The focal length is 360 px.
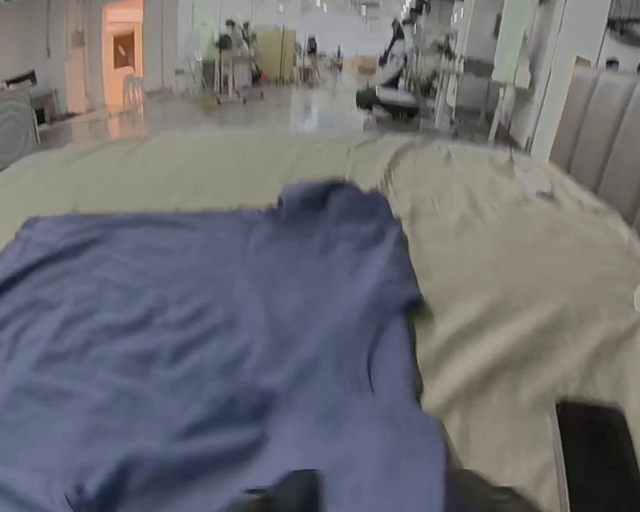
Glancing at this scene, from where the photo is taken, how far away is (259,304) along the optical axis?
34.4 cm

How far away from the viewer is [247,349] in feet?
0.964

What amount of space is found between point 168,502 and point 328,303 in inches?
8.90

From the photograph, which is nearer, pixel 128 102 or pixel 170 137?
pixel 170 137

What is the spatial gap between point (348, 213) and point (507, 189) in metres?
0.396

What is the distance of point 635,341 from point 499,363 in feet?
0.659

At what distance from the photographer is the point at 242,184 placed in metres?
0.624

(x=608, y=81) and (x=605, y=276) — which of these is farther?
(x=608, y=81)

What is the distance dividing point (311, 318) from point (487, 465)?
0.198m

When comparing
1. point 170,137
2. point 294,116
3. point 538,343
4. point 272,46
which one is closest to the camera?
point 538,343

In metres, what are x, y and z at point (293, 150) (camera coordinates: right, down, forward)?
(-0.066, -0.246, 0.816)

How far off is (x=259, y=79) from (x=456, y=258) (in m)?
7.255

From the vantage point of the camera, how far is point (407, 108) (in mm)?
3727

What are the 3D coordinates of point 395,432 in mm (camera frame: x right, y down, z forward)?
(50, 121, 220)

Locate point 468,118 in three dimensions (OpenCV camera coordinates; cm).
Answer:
(200.2, -203.7, 459.2)

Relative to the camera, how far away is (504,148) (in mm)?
3295

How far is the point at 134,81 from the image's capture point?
5.574 m

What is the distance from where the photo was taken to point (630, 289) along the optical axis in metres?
0.375

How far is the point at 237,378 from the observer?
0.266 m

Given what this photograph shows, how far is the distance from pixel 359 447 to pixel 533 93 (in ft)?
12.959

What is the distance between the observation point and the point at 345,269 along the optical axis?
0.397m

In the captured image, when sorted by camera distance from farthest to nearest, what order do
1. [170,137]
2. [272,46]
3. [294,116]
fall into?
[272,46], [294,116], [170,137]

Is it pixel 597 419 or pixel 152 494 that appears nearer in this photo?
pixel 152 494
